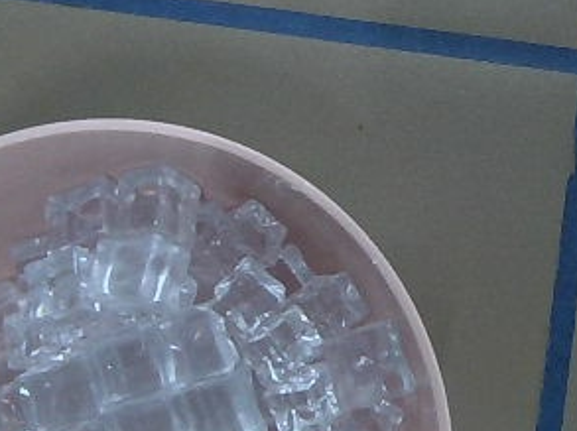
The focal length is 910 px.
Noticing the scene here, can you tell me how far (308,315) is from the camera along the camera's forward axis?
0.311m

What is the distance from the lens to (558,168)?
351 mm

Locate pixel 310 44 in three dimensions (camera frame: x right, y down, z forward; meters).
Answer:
(0.009, -0.069, 0.368)

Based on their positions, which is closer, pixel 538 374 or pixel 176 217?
pixel 176 217

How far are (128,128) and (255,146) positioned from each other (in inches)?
3.87

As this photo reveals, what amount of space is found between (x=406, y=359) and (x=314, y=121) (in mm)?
119

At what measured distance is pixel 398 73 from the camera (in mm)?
362

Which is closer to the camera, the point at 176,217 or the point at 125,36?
the point at 176,217

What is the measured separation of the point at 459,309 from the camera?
35.4cm

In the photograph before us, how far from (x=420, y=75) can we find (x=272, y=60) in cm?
6.0

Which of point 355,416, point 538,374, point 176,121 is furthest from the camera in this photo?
point 176,121

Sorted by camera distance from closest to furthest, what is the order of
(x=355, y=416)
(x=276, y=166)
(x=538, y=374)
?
(x=276, y=166) → (x=355, y=416) → (x=538, y=374)

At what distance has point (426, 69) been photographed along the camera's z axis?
360mm

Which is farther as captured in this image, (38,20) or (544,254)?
(38,20)

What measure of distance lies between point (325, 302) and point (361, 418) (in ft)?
0.133

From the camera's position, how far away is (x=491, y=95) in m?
0.356

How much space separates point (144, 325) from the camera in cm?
30.8

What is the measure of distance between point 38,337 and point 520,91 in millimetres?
199

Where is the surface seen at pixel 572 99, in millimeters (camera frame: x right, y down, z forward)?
(112, -46, 351)

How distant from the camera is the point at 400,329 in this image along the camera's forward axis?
278 millimetres

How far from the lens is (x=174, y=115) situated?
374 millimetres

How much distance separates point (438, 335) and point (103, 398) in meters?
0.127

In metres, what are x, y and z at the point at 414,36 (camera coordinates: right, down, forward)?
(0.050, -0.072, 0.361)
